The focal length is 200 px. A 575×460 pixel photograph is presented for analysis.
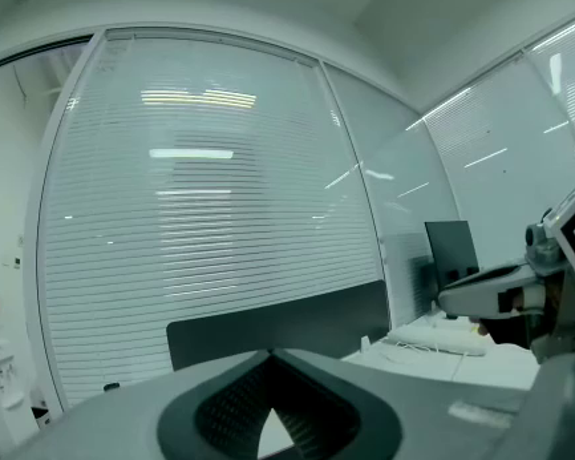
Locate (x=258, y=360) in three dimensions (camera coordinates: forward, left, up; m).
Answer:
(0.088, 0.014, -0.066)

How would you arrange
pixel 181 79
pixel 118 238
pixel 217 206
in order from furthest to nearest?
pixel 181 79
pixel 217 206
pixel 118 238

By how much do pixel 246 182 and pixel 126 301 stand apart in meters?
0.502

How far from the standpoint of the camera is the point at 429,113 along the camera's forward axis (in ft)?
5.316

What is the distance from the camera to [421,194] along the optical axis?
3.976ft

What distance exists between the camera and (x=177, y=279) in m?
0.477

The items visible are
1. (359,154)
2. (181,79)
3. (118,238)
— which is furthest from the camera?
(359,154)

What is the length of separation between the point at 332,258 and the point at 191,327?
52.2cm

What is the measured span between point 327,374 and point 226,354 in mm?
491

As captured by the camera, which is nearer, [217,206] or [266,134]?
[217,206]

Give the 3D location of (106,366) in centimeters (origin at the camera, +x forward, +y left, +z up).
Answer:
(32.6, 46.4, -34.6)

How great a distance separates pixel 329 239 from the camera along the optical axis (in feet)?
2.444

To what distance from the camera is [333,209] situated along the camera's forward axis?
0.794m

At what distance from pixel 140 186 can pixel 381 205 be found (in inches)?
39.11

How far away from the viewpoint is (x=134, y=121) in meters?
0.527

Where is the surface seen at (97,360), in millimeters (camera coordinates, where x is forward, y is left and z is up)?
(318, 487, -330)

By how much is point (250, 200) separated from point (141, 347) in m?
0.537

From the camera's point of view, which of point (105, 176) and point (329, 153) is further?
point (329, 153)

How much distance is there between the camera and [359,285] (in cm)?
70.8

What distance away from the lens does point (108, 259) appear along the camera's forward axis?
0.405 m

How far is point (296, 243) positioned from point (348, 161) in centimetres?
50.8

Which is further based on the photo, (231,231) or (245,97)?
(245,97)

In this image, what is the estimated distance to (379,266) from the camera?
0.839 metres
